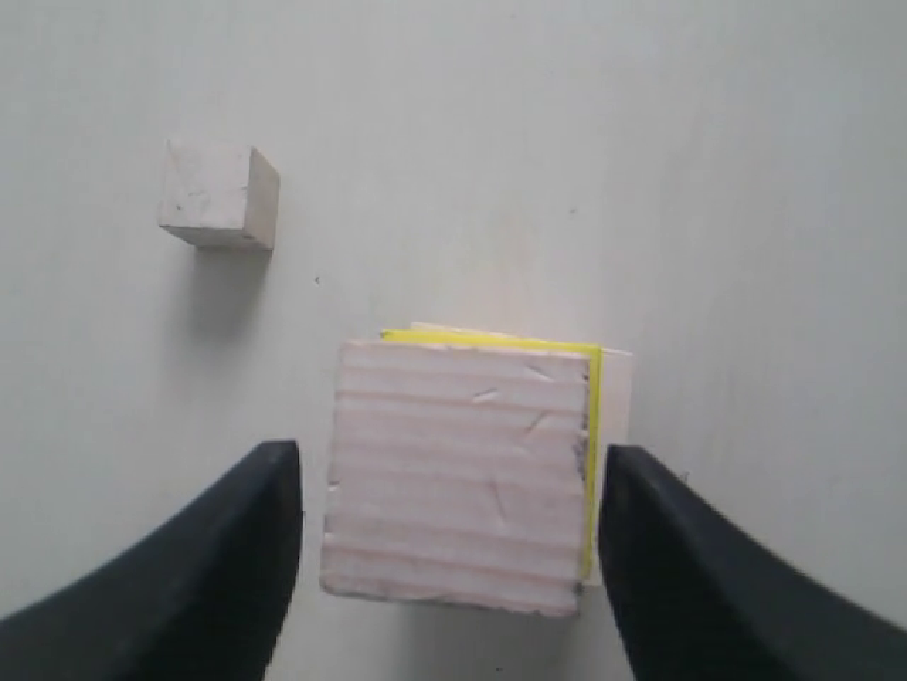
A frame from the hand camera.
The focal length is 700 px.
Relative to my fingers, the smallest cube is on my left.
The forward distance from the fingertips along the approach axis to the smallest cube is 20.3 cm.
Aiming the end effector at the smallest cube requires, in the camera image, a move up.
